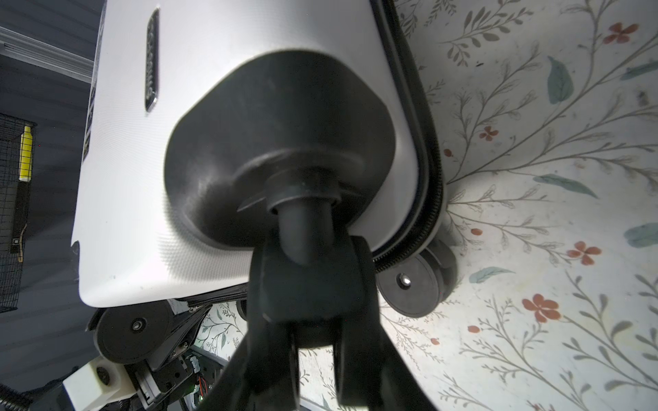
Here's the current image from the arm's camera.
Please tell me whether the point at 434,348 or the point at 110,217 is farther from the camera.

the point at 434,348

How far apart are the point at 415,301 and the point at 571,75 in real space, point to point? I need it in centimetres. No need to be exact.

20 cm

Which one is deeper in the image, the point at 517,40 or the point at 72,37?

the point at 72,37

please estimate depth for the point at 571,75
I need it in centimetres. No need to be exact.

17 cm

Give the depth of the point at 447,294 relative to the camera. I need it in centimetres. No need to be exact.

19 cm

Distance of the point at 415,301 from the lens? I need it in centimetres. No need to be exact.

19 cm

